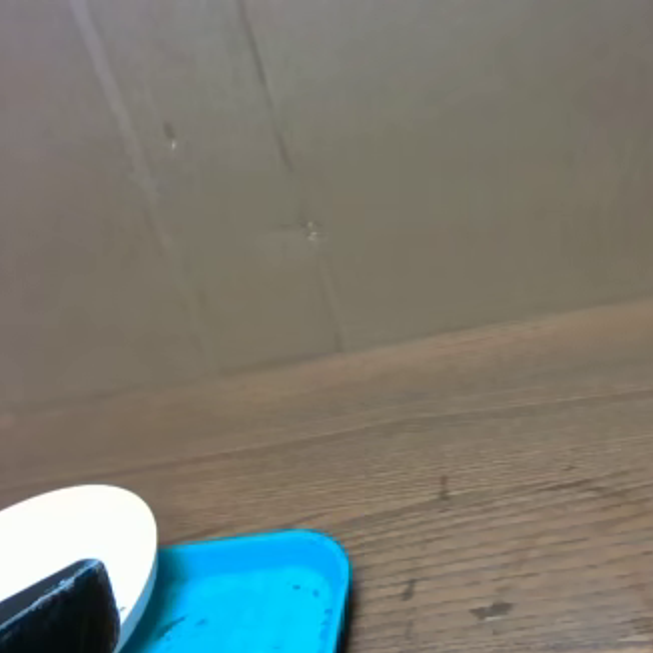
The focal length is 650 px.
### I need the distance from the fingertips to the white plate @ (89, 521).
397 mm

